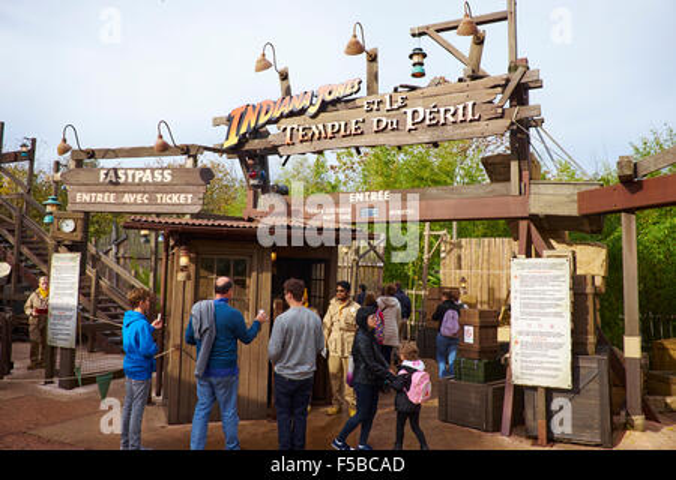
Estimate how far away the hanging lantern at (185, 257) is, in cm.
734.0
